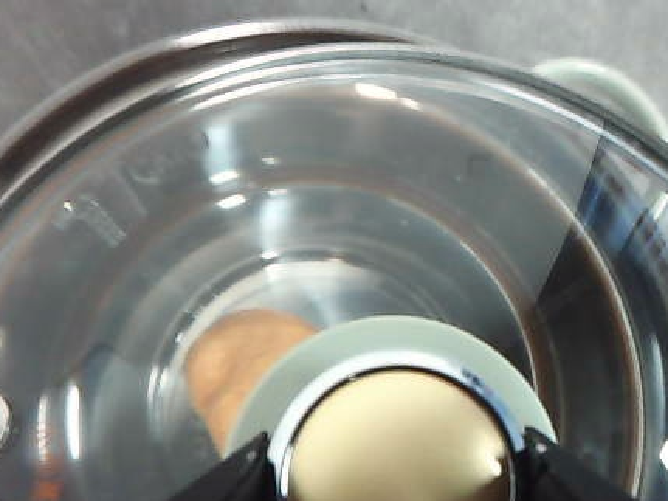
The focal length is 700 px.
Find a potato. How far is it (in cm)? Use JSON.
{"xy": [239, 368], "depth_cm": 24.5}
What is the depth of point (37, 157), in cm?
18.4
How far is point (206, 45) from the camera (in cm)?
19.2
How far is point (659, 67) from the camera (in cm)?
39.7
